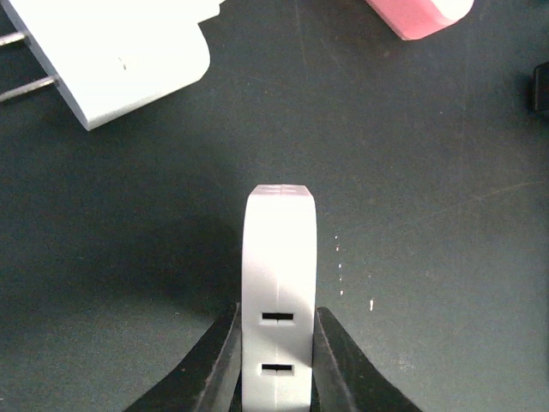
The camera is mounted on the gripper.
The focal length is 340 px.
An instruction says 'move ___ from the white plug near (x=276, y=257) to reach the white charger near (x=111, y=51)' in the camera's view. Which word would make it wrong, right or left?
right
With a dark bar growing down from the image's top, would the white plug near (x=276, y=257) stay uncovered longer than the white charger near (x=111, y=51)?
yes
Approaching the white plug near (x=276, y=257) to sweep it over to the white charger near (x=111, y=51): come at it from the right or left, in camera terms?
right
